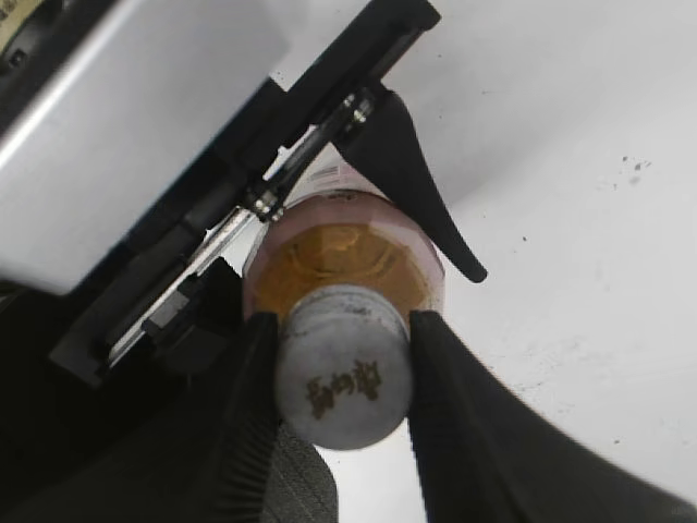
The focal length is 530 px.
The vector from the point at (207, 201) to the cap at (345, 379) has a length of 5.5 cm.
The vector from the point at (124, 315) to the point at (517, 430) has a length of 12.9 cm.
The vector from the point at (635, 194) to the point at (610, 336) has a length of 8.7 cm.
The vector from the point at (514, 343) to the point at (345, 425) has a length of 24.9 cm.
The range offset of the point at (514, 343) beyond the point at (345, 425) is 22.6 cm.
